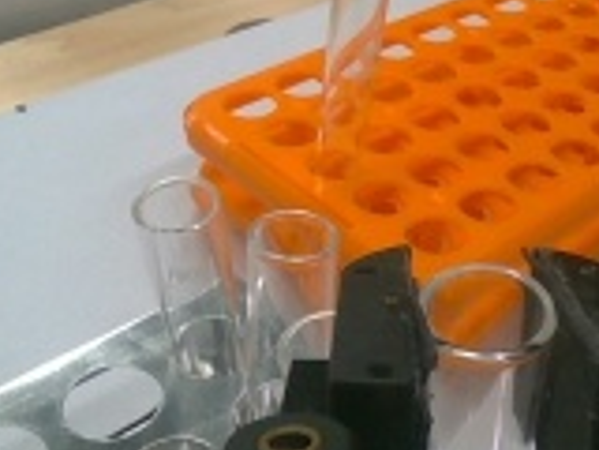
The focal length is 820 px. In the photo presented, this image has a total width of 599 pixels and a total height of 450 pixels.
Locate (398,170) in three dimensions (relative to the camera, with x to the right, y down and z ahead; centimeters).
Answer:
(3.2, -1.7, 25.8)

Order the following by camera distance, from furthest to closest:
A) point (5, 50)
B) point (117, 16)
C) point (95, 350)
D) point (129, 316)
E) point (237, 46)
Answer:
1. point (117, 16)
2. point (5, 50)
3. point (237, 46)
4. point (129, 316)
5. point (95, 350)

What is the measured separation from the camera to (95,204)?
12.90 inches

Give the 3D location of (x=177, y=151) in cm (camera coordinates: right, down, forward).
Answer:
(-5.0, -3.0, 35.5)

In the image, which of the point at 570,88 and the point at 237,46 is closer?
the point at 570,88

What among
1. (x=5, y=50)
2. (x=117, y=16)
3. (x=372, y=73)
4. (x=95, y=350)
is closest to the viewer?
(x=95, y=350)

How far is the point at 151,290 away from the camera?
0.948 feet

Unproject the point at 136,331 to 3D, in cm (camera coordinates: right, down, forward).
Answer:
(-3.3, 2.2, 17.1)

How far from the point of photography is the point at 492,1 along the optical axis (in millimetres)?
358

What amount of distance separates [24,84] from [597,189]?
30.4 cm

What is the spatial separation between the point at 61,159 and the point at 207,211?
226 mm

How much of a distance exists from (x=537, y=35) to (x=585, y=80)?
34mm

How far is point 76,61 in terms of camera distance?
1.505 ft

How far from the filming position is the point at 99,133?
0.367 m

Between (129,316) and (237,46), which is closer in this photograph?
(129,316)

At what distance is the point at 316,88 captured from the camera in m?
0.307

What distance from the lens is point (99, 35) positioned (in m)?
0.482

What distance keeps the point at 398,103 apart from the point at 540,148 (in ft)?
0.174

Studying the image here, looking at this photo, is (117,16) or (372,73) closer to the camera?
(372,73)

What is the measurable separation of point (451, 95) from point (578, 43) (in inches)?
2.98

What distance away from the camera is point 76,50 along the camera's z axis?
468mm

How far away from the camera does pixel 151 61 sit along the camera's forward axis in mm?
416
